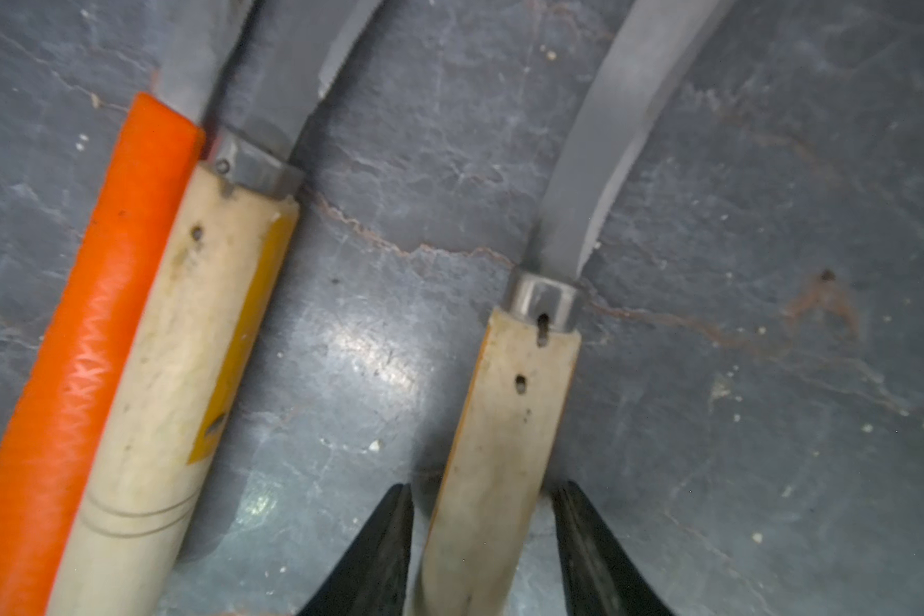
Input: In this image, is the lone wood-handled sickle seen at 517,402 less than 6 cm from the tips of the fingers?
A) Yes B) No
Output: A
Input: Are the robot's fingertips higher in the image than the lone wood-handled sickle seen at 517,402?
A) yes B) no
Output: B
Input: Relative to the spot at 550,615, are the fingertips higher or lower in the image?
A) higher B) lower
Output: A
